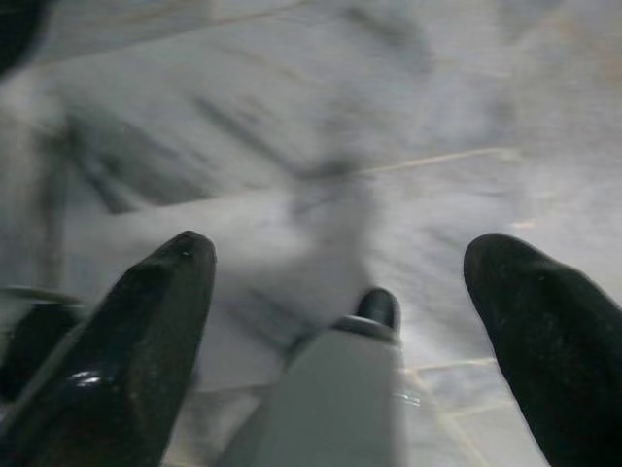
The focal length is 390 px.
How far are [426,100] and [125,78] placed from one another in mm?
629

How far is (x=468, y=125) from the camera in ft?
2.040

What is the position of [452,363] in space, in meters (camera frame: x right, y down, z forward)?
(0.210, 0.203, 0.598)

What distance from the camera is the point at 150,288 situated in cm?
6.8

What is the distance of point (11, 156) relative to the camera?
0.870 meters

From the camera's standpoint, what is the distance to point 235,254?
0.666 m

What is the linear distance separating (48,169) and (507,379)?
100.2 cm

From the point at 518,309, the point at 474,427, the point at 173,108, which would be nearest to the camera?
the point at 518,309

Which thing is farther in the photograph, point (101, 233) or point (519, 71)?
point (101, 233)

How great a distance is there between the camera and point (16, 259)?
85.3 centimetres

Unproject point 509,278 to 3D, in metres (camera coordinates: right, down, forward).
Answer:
(0.039, 0.010, 0.078)

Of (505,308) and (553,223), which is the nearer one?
(505,308)

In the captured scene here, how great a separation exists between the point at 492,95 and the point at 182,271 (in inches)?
25.98

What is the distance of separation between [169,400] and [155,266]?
0.025m

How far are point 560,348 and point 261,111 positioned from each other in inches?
27.05

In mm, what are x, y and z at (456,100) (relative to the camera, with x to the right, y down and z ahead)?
(226, -202, 627)

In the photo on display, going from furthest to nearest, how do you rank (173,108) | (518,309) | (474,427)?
(173,108), (474,427), (518,309)

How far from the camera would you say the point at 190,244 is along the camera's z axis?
0.088 meters

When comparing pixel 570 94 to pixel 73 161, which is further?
pixel 73 161

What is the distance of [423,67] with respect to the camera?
0.639m

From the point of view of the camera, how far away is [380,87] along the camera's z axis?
64.8cm

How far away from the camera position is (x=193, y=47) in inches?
32.09

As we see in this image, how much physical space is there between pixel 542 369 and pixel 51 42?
110.2 cm
